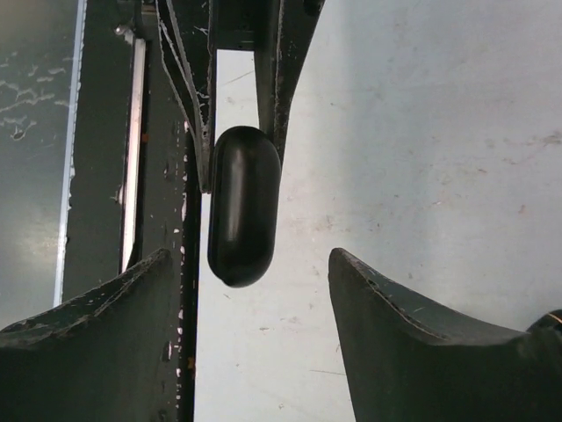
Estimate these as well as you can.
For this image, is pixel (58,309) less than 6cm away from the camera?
No.

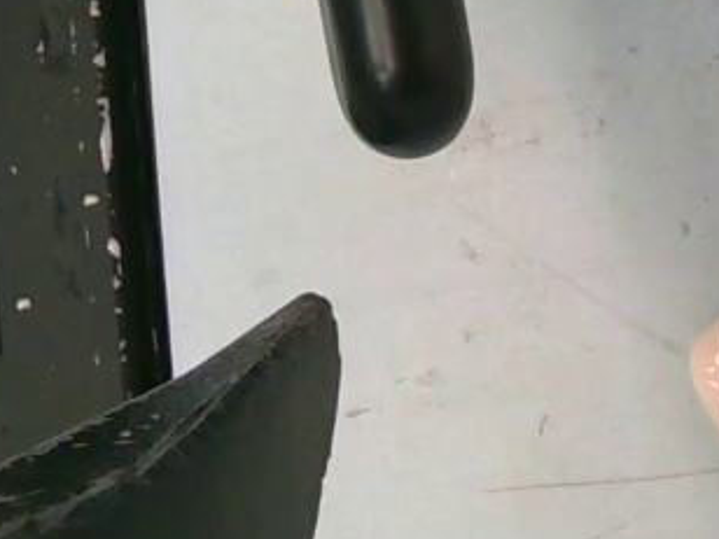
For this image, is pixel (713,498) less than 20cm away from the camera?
No.

